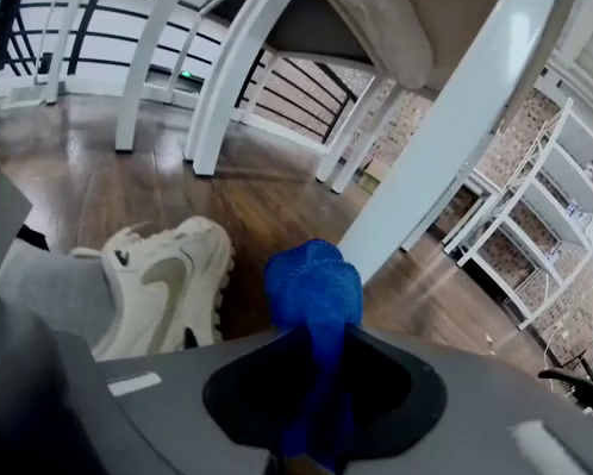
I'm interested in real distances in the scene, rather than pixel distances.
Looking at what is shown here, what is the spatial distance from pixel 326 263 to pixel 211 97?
0.532 meters

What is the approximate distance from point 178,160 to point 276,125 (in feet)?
5.666

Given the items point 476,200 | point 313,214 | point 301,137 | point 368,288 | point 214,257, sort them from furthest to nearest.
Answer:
1. point 301,137
2. point 476,200
3. point 313,214
4. point 368,288
5. point 214,257

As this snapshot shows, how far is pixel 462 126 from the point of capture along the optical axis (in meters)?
0.088

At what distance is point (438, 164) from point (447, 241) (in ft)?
7.135

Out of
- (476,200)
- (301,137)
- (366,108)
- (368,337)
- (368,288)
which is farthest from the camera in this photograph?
(301,137)

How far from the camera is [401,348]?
0.187ft

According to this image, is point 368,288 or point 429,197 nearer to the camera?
point 429,197

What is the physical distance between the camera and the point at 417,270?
0.668 m

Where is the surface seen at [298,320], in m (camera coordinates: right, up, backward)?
(0.000, -0.050, -0.102)

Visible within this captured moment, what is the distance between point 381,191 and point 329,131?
9.101 feet

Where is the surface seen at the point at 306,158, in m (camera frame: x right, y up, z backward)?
(0.072, 0.660, -1.433)

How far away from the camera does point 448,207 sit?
63.47 inches

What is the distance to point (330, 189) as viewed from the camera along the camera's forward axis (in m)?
0.997

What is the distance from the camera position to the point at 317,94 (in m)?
1.931

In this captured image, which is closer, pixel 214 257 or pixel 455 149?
pixel 455 149

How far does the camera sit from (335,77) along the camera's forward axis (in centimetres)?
178.7

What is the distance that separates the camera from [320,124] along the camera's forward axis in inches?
91.12

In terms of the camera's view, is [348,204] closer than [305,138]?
Yes

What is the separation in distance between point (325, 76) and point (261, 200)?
2271 millimetres

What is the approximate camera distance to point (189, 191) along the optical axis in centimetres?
42.5

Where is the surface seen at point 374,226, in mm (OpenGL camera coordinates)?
(73, 10, -158)

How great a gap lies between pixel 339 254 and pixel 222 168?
616mm
